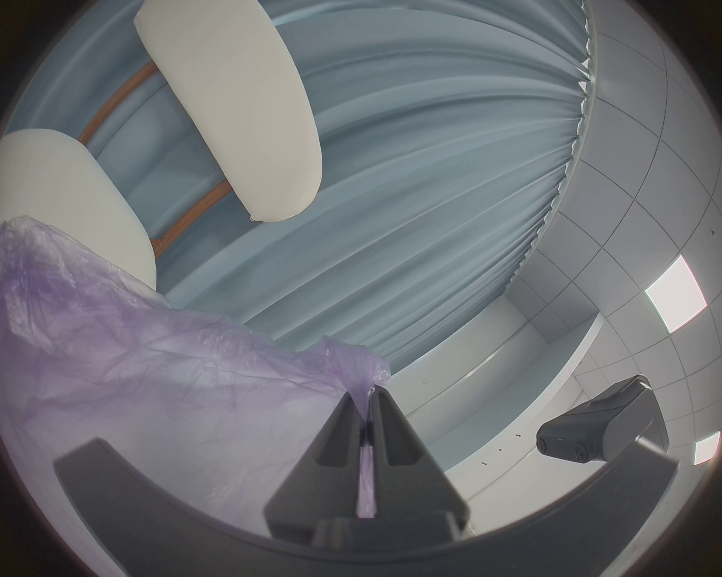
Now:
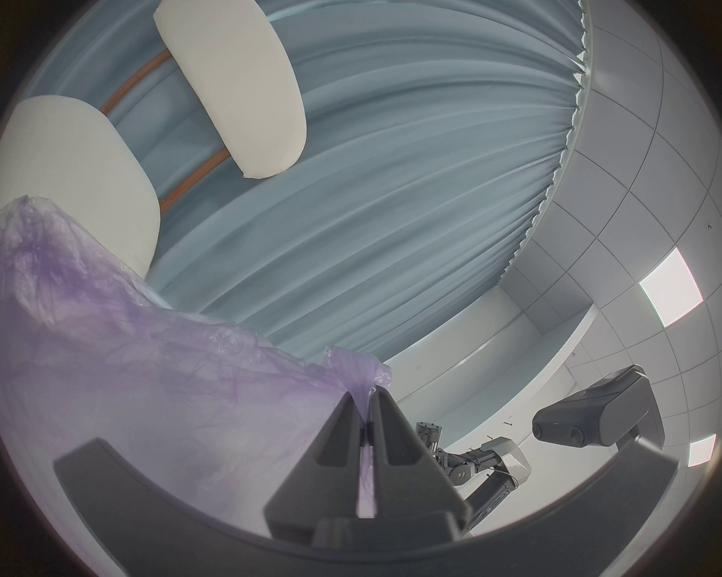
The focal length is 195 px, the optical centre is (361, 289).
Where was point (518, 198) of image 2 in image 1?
[527, 213]
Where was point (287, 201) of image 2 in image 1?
[298, 233]
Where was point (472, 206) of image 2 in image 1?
[484, 226]
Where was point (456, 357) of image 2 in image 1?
[463, 370]
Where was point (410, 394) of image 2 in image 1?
[416, 410]
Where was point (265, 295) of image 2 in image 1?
[275, 328]
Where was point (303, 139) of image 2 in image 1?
[321, 171]
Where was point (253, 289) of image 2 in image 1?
[262, 322]
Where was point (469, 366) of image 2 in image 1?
[476, 378]
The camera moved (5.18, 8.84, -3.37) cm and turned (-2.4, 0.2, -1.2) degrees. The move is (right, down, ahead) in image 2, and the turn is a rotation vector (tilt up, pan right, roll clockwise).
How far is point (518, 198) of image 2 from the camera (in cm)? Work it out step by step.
In image 1: (527, 213)
Lens distortion: too large to triangulate
Depth by eye ≈ 102.5 cm
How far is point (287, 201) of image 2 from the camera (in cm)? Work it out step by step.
In image 1: (298, 233)
Lens distortion: too large to triangulate
Depth by eye ≈ 56.1 cm
